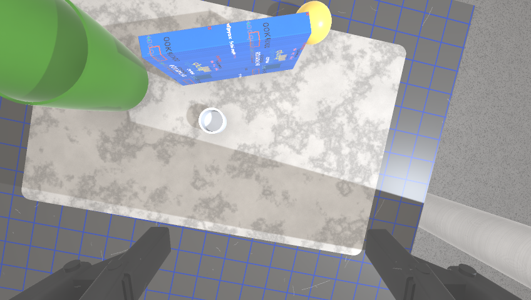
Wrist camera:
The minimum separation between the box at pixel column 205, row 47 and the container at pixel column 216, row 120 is 4 cm.
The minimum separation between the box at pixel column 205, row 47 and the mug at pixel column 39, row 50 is 4 cm.
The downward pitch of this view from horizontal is 86°.
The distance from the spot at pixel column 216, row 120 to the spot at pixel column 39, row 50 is 19 cm.
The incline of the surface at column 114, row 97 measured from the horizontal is 86°.
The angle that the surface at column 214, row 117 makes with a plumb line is 90°.
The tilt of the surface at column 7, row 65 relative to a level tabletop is 88°.
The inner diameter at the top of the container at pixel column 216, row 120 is 3 cm.
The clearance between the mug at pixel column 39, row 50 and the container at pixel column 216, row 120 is 8 cm.
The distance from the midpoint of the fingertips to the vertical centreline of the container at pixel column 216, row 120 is 9 cm.
